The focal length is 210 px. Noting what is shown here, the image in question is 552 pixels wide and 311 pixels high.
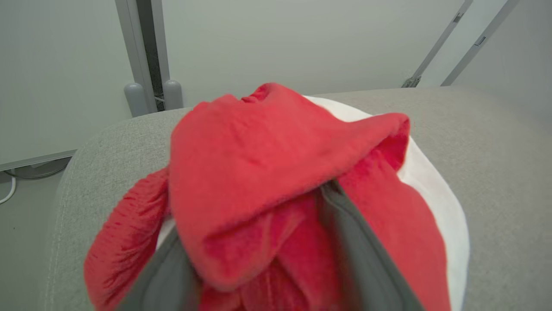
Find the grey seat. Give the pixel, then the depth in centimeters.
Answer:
(496, 142), 35.4 centimeters

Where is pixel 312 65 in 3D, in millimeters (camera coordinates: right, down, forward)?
(117, -276, 650)

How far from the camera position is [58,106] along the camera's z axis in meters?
0.406

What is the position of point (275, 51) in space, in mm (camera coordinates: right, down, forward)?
(3, -272, 553)

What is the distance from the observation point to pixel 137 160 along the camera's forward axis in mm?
201

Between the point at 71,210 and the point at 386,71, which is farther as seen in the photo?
the point at 386,71

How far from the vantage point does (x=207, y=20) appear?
16.75 inches

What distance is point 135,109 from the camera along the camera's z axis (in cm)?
48.7

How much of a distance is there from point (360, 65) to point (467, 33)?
1.604 ft

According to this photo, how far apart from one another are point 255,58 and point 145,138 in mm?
406

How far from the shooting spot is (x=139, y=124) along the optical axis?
0.809ft

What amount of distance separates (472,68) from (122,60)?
1.202 meters

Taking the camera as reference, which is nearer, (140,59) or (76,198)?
(76,198)

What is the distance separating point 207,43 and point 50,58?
0.280 metres

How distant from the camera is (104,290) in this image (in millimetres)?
80

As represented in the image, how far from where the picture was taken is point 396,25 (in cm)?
68.1

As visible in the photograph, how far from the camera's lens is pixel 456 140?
32.3cm

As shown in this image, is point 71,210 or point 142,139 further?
point 142,139
